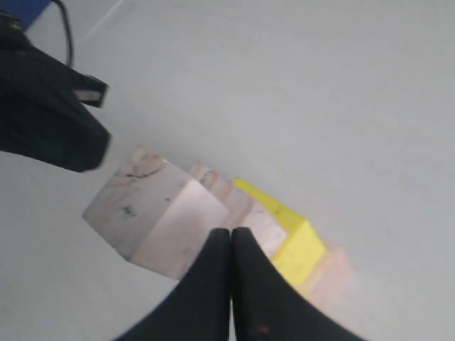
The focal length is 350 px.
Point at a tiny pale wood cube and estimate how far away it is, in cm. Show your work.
Position in the image: (153, 212)
Edges: (123, 256), (187, 174)
Size in the image = sqrt((187 - 123)^2 + (256 - 174)^2) = 104 px
Physical size ≈ 4.1 cm
Distance from the camera = focal length * physical size / size in the image = 350 * 4.1 / 104 = 13.8 cm
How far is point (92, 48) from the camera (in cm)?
71.9
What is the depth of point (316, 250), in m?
0.234
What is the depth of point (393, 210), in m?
0.321
